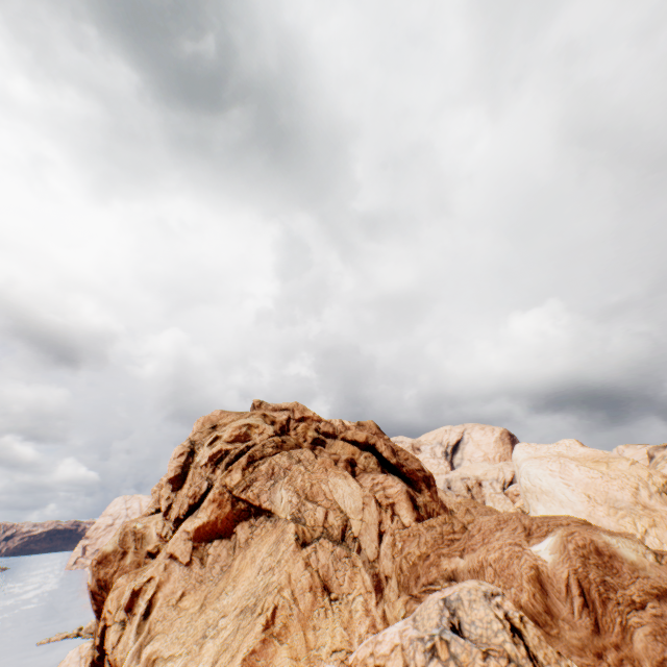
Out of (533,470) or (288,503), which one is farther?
(533,470)

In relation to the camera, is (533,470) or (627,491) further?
(533,470)

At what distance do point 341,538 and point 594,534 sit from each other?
1715cm

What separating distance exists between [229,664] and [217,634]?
98.4 inches

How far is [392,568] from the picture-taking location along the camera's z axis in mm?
26781

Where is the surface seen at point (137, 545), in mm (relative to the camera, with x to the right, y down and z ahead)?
(-21758, 23490, 36938)

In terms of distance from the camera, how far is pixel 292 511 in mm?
27625

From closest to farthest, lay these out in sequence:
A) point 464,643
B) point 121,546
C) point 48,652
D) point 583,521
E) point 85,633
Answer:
point 464,643
point 583,521
point 121,546
point 48,652
point 85,633

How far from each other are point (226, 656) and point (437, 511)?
26.5m

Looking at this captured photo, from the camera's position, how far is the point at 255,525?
90.5 ft

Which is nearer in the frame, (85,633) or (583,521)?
(583,521)

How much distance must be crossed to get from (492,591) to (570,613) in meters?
3.80

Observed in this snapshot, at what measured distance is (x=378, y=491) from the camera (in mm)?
33188

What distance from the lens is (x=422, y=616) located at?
19.1 metres

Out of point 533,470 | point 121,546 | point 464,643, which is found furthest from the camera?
point 121,546

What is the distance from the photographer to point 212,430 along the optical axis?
35438 millimetres

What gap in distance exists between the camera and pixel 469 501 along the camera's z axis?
31672 millimetres

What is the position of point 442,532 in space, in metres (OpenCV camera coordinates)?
(8.88, 16.19, 27.20)

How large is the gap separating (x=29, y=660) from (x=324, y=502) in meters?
84.1

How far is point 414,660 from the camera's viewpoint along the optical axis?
673 inches

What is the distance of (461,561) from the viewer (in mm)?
22734

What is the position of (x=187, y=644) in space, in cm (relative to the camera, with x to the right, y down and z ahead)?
(-917, 1949, 2089)

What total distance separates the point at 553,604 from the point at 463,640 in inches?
226
